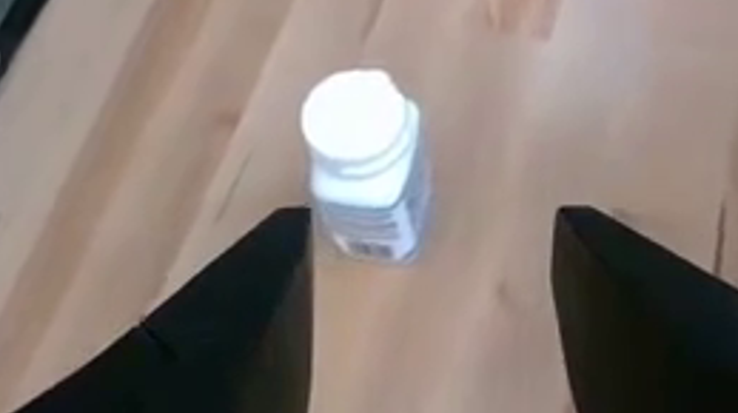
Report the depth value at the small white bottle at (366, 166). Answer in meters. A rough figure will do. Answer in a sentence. The camera is separated from the small white bottle at (366, 166) by 0.34 m.
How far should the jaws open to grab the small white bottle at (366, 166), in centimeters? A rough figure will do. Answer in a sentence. Width-wise, the small white bottle at (366, 166) comes in at 4 cm.
